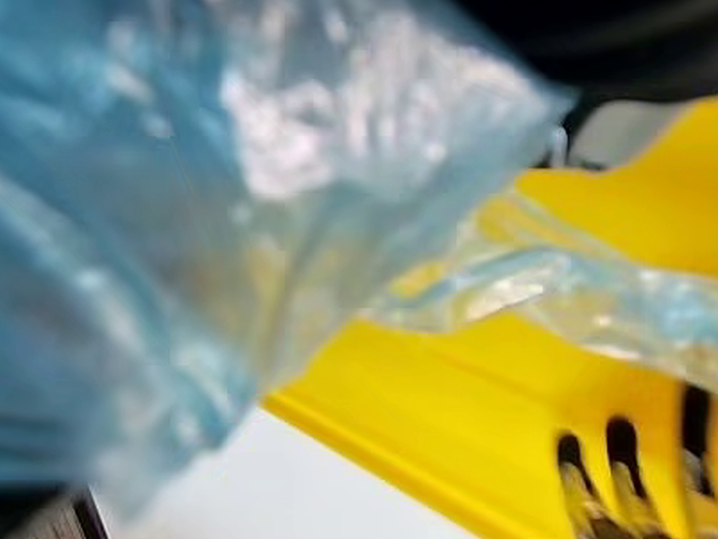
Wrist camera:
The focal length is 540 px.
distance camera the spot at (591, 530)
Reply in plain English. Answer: I'd say 11.2 centimetres.
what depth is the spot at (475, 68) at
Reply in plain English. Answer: Looks like 6.6 centimetres.
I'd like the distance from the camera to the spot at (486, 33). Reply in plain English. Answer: Approximately 6.5 centimetres.
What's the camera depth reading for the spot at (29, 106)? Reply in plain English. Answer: I'd estimate 5.7 centimetres.
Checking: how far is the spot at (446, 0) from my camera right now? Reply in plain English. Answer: It's about 6.0 centimetres away.
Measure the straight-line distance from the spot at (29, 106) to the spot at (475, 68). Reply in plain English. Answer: It comes to 5.2 centimetres.
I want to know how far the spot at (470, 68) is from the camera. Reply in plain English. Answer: About 6.6 centimetres.
